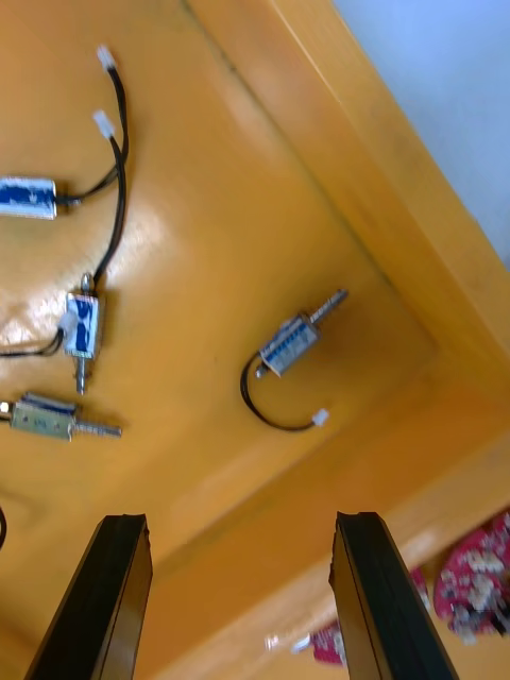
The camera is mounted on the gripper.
Need depth of point (427,154) from the camera. [cm] Round it. Just the number.
13
For this image, determine the depth of point (65,66). [cm] Round it. Just the number.
18
Any idea how far point (104,62) is from point (248,299), in cm? Round it. Just the number.
12
